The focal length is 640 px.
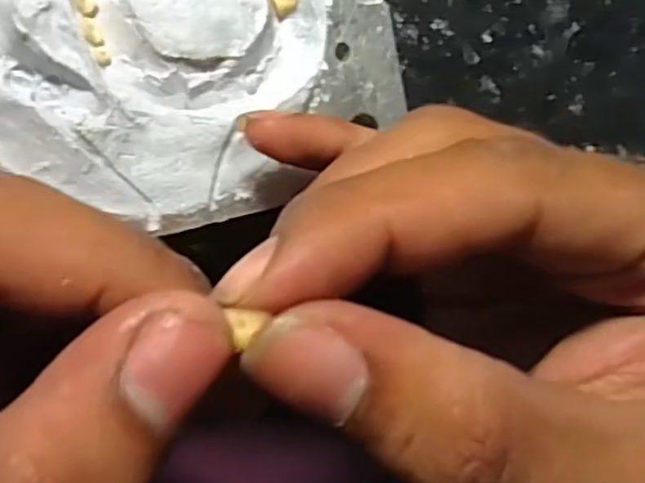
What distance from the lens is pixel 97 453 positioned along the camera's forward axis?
73mm

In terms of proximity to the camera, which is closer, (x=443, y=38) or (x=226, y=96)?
(x=226, y=96)

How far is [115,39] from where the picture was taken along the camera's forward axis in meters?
0.15

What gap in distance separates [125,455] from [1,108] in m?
0.09

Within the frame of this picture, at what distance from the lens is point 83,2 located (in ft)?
0.48

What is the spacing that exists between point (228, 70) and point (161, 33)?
20mm

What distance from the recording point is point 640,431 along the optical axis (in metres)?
0.10

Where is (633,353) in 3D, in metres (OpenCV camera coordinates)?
(0.050, 0.018, 0.112)

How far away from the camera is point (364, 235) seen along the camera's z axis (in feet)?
0.29

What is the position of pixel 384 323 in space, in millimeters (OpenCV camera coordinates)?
(8, 11, 90)

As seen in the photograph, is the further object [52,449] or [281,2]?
[281,2]

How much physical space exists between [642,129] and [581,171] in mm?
161

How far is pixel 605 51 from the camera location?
0.23 m

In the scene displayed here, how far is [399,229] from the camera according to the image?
0.09 m

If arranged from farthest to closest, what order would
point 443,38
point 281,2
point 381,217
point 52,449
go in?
point 443,38, point 281,2, point 381,217, point 52,449

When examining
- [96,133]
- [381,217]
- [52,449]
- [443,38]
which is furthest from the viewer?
[443,38]

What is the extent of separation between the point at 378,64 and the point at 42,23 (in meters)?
0.09

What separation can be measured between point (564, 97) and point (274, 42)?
0.374 feet

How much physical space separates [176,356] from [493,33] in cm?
18.4

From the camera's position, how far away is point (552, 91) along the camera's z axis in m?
0.23

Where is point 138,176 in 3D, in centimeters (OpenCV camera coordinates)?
(-4.6, -1.6, 15.3)

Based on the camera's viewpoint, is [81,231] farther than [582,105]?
No

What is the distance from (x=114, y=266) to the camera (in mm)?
85
